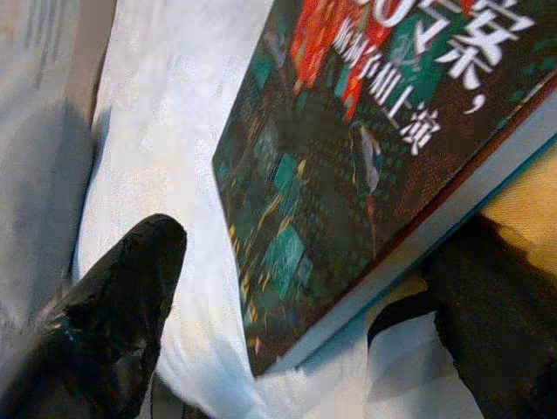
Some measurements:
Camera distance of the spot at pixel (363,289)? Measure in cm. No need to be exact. Roughly 10 centimetres.
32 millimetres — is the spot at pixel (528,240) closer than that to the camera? No.
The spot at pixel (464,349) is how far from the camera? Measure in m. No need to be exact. Roughly 0.08 metres.
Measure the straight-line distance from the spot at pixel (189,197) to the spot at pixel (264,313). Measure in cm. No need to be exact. Roughly 14 centimetres.
